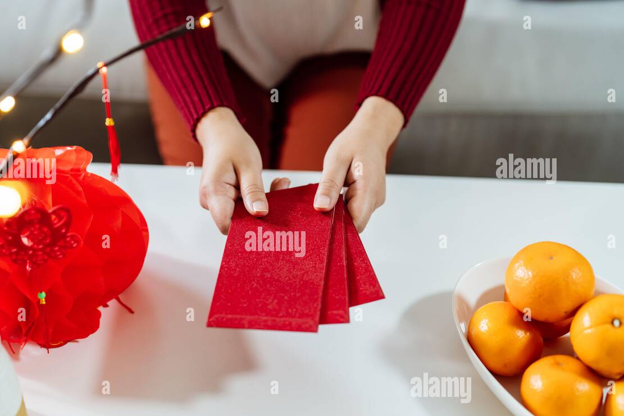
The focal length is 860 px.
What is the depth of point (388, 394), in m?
0.839
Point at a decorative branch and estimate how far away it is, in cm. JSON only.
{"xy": [75, 92], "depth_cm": 67.5}
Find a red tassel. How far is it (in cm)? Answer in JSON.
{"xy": [109, 125], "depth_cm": 88.2}
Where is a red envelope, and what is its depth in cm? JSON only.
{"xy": [270, 269], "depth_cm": 81.1}
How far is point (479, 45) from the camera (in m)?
1.544
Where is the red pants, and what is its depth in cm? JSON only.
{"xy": [278, 120], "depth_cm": 129.3}
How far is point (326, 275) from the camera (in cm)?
80.7
